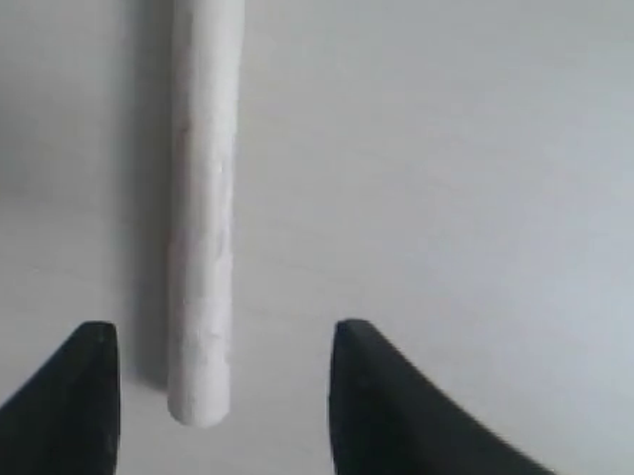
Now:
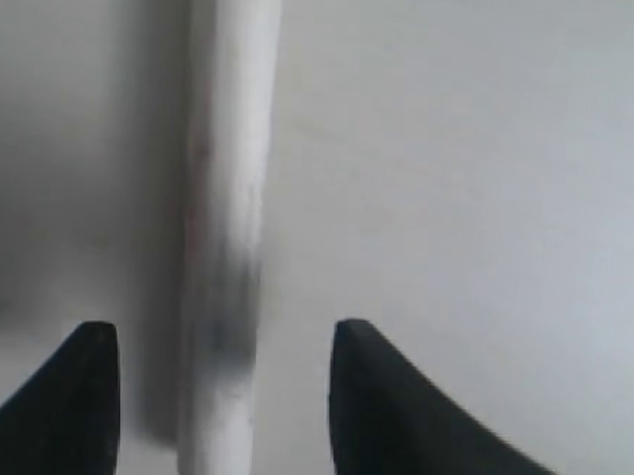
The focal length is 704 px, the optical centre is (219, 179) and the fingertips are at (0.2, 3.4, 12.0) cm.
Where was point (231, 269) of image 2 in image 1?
[209, 231]
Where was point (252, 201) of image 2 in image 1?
[228, 171]
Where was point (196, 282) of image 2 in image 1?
[180, 241]
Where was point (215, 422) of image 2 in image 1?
[198, 359]
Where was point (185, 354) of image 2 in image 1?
[172, 305]
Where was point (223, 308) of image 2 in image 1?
[204, 265]
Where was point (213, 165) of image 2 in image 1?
[191, 144]
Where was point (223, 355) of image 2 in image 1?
[205, 303]
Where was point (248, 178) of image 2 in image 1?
[220, 154]
